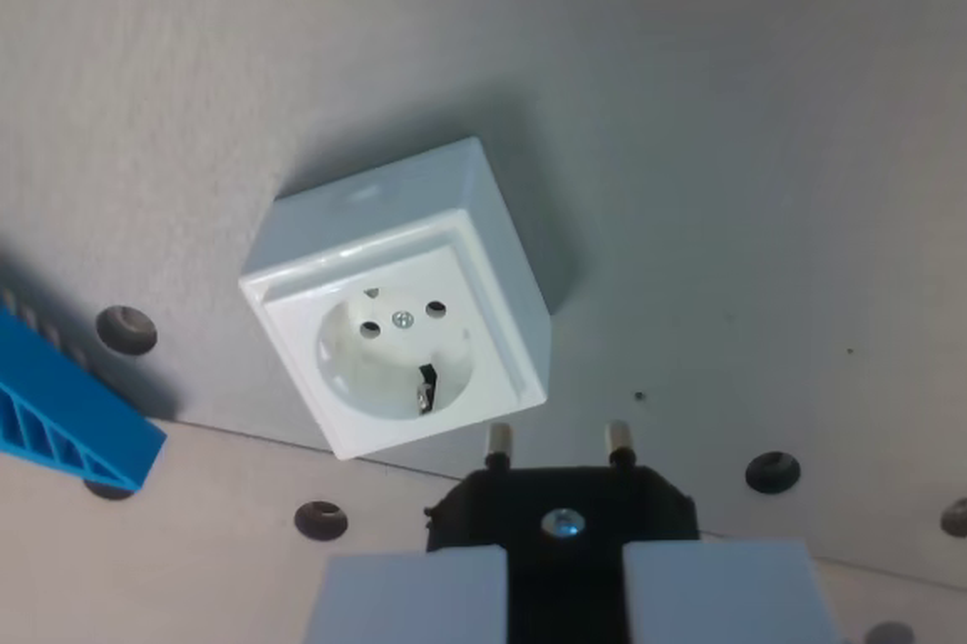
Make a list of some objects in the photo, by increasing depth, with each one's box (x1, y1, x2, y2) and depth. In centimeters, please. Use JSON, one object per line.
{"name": "white power socket", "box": [240, 139, 551, 460], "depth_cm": 26.7}
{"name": "blue plastic part", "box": [0, 310, 166, 491], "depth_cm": 28.9}

